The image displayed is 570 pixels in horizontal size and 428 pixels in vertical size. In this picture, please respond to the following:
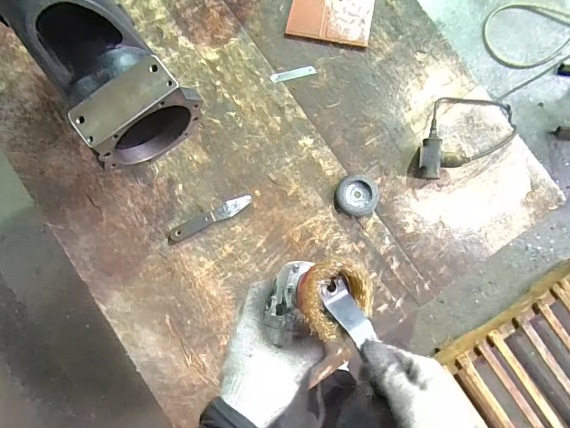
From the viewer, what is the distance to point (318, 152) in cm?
81.9

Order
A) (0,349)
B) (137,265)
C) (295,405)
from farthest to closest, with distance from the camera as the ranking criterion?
(0,349), (137,265), (295,405)

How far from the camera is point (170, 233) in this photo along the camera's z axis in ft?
2.566

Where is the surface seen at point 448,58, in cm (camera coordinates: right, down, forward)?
(36.8, -35.0, 85.8)

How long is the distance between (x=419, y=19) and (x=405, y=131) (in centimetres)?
26.6

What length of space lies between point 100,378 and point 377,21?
1.324 m

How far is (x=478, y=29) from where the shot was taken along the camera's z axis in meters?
1.458

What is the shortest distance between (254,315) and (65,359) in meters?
1.151

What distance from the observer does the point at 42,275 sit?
4.027 ft

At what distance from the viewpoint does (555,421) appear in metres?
1.130

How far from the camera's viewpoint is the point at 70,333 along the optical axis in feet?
4.088

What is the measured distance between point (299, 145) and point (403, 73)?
28.8 centimetres

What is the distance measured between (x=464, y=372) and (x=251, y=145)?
93.2 centimetres

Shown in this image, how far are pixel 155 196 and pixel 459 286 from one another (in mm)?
1028

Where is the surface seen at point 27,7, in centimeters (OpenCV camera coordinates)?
(-32.0, -25.7, 47.4)

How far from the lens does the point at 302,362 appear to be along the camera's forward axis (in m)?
0.351

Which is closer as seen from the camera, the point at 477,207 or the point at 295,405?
the point at 295,405

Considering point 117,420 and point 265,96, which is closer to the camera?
point 265,96

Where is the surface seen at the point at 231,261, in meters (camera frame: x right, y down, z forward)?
(-0.110, 0.098, 0.791)

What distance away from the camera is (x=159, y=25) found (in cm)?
83.0

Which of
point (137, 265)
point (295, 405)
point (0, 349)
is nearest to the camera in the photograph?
point (295, 405)

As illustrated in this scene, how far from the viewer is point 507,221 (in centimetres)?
82.0

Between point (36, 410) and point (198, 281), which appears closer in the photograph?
point (198, 281)
